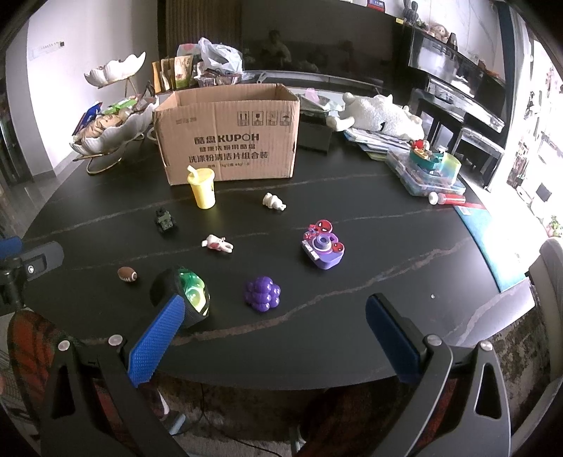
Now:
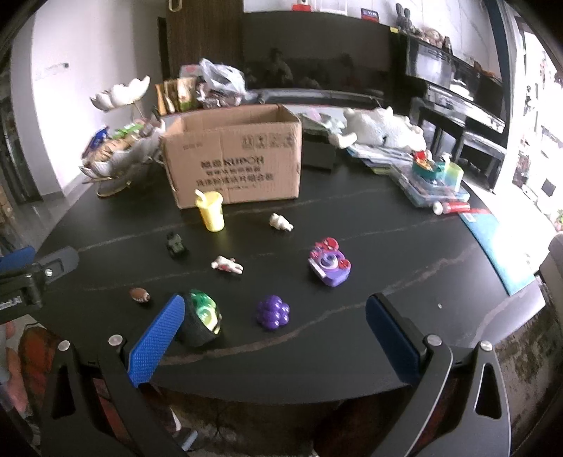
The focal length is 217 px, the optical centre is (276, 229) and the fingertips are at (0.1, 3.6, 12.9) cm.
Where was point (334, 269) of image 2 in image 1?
[327, 252]
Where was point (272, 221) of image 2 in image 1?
[264, 200]
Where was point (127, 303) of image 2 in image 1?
[115, 284]
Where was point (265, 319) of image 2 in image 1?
[255, 301]
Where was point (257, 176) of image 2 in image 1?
[251, 154]
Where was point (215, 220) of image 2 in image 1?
[206, 198]
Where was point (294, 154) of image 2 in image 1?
[291, 133]
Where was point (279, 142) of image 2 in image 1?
[276, 120]
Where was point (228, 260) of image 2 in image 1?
[219, 239]
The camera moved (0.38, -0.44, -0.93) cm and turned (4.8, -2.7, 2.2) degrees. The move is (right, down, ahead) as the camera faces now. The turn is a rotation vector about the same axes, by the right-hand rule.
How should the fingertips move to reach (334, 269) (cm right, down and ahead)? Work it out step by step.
Match in image 1: (327, 252)
Lens distortion: small
With the camera's turn undone = (327, 252) rotated by (-4.8, 2.7, -2.2) degrees = (340, 269)
Disparity in x = 340 - 334 = 6 px, too small to triangulate
Depth ≈ 26.6 cm
Right of the camera ≈ 7.4 cm
Down from the camera ≈ 5.1 cm
From the fingertips = (right, down, depth) - fingertips = (7.4, 5.1, 26.6) - (0.1, 3.6, 12.9) = (7.3, 1.5, 13.7) cm
Between the fingers? no
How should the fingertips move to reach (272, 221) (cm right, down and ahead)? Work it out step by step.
Match in image 1: (264, 200)
Lens distortion: small
With the camera's turn undone = (264, 200) rotated by (-4.8, 2.7, -2.2) degrees = (274, 219)
Disparity in x = 274 - 272 = 2 px, too small to triangulate
Depth ≈ 34.6 cm
Right of the camera = (x - centre x) × depth / focal length = (272 - 276) × 34.6 / 217 = -0.6 cm
Down from the camera = (y - centre y) × depth / focal length = (221 - 229) × 34.6 / 217 = -1.3 cm
From the fingertips = (right, down, depth) - fingertips = (-0.6, -1.3, 34.6) - (0.1, 3.6, 12.9) = (-0.7, -4.9, 21.7) cm
Between the fingers? no
